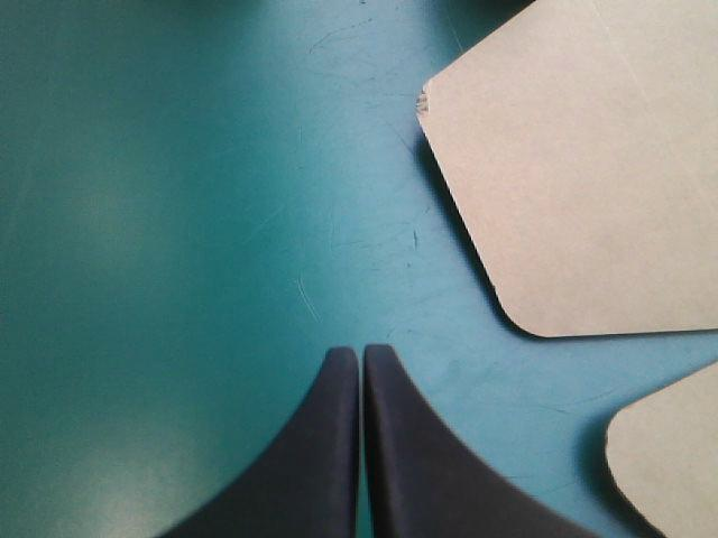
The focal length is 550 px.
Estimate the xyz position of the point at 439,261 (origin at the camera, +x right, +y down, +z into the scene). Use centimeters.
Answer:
(3.8, 0.9, 25.1)

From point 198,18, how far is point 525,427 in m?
0.265

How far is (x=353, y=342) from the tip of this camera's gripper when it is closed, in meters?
0.119

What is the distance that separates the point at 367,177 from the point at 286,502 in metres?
0.212

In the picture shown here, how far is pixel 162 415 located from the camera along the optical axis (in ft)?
0.758

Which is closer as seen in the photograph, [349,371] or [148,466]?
[349,371]

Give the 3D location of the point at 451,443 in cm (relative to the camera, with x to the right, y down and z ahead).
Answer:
(1.4, 2.9, 7.9)

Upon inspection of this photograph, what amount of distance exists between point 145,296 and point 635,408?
0.692ft

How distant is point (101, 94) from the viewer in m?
0.292

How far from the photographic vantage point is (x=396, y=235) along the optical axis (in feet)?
0.841

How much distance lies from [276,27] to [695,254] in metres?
0.231

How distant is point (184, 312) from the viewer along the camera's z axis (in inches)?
9.72

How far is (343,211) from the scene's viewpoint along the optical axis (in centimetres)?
26.2

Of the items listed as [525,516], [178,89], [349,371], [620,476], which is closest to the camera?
[525,516]

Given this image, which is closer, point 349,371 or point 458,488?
point 458,488

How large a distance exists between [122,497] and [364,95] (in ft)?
0.690

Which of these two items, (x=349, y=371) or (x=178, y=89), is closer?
(x=349, y=371)

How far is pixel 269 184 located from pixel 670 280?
0.180 m

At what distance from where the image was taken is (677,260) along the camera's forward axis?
22.8cm

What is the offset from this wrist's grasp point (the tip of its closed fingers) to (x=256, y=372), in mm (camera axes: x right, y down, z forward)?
(-43, 24, 116)

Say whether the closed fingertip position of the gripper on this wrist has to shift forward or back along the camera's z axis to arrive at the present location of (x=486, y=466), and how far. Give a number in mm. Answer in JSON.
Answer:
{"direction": "back", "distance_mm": 47}

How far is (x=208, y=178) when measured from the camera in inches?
10.68

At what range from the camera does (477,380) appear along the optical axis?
0.757 ft

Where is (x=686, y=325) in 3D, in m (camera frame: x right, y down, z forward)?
(0.134, 0.034, 0.227)

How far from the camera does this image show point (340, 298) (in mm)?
246

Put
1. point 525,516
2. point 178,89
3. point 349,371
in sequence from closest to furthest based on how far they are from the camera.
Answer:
point 525,516, point 349,371, point 178,89

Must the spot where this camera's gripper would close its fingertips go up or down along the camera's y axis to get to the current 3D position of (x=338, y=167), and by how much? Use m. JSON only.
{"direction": "up", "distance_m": 0.068}
